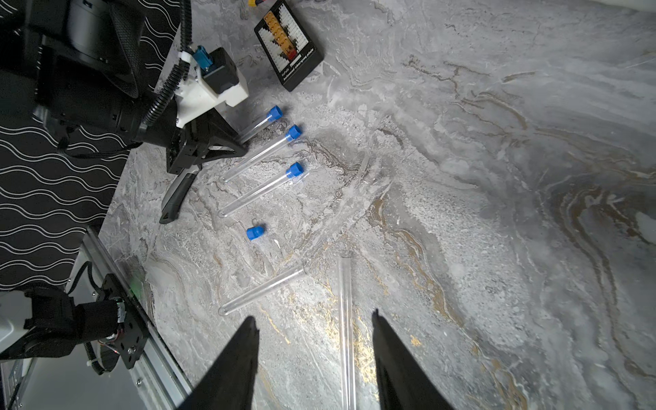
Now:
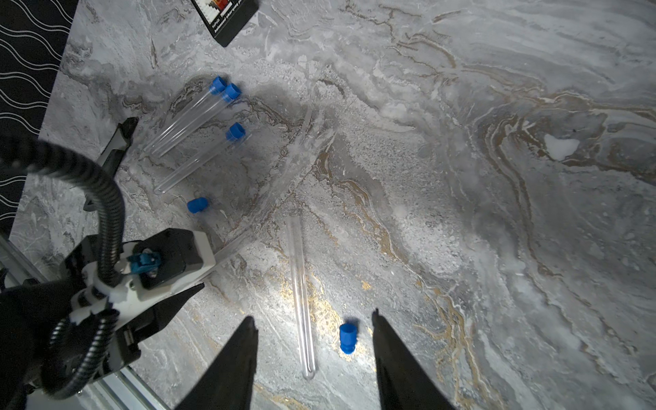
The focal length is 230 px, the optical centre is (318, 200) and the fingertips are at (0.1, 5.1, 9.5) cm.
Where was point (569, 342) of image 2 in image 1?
out of view
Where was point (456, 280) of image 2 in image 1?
[519, 356]
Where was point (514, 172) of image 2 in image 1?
[596, 249]
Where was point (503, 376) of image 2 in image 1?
out of view
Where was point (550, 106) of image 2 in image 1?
[644, 182]
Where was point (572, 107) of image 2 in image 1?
out of view
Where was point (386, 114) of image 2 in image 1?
[446, 169]
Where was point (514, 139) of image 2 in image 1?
[596, 213]
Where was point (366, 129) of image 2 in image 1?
[424, 182]
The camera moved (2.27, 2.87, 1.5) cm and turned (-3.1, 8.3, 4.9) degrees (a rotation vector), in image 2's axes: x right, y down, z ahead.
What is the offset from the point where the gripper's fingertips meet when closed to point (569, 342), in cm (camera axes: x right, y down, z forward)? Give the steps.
In image 1: out of view, so can't triangulate
Depth: about 16.6 cm
Right of the camera: about 18.2 cm
Down from the camera: about 9.6 cm
From the fingertips = (right, down, depth) - fingertips = (18.2, 9.6, 16.6) - (0.1, 5.1, 9.5) = (18.1, 4.5, 7.1) cm
Would the fingertips close on that exact spot? no
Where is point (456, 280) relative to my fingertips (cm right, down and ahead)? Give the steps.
In image 1: (519, 356)
Lens distortion: small, but non-square pixels can throw off triangulation
Depth: about 19.4 cm
Right of the camera: about 11.7 cm
Down from the camera: about 6.3 cm
From the fingertips = (right, down, depth) - fingertips = (11.7, 6.3, 19.4) - (0.1, 5.1, 9.5) = (11.6, 1.2, 9.9) cm
Would the fingertips close on that exact spot? no
